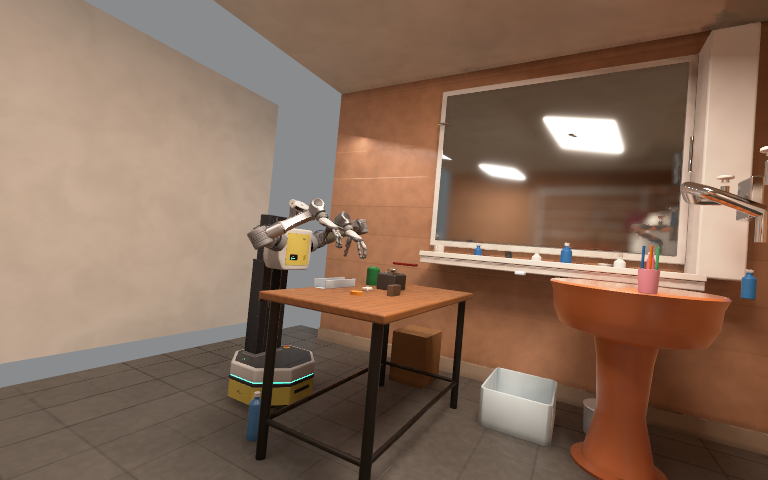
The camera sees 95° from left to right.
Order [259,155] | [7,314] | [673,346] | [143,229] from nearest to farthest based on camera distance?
[673,346] → [7,314] → [143,229] → [259,155]

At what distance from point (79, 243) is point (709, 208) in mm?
4535

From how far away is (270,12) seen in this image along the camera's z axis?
8.771 feet

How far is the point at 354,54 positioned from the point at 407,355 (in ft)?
8.72

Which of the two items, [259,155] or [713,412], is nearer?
[713,412]

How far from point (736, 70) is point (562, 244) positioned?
4.741ft

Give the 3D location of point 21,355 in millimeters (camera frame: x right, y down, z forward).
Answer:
(-2675, 852, 2579)

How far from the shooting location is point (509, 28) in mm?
2613

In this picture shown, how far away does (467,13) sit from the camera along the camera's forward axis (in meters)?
2.49

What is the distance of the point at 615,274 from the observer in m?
2.30

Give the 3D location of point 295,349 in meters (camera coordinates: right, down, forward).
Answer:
(-0.655, 0.810, 2.585)

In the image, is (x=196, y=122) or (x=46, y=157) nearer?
(x=46, y=157)

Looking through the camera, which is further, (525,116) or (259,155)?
(259,155)

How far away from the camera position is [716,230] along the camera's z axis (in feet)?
7.00

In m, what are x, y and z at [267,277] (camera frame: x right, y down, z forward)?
(-0.795, 0.256, 2.386)

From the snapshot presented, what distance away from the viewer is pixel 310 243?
248.4 centimetres

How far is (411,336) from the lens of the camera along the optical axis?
2.77 metres

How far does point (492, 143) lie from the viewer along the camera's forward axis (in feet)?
10.05

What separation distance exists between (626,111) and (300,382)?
3.02 meters

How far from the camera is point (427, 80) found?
11.426 feet

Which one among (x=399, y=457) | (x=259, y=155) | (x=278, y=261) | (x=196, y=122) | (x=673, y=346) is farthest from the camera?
(x=259, y=155)

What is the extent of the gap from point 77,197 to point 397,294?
9.035 feet

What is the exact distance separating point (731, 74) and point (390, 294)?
2.49 metres
